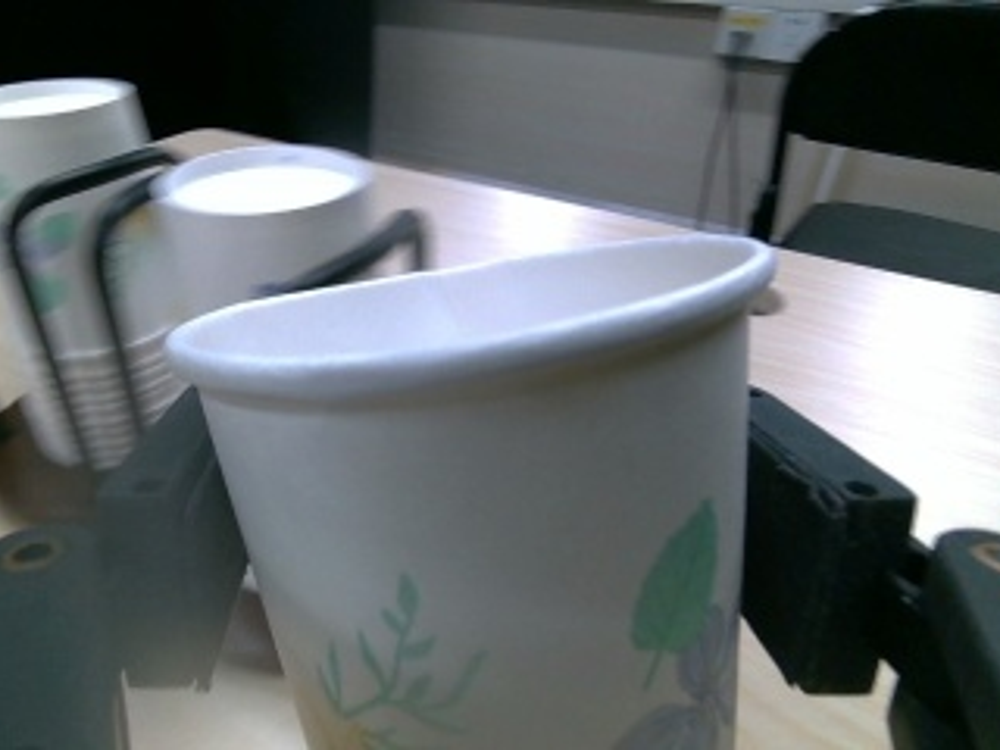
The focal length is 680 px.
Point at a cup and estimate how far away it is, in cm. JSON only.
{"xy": [476, 420], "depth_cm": 5.2}
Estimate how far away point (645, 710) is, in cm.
6.6
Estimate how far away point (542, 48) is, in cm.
146.4
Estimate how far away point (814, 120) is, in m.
0.810
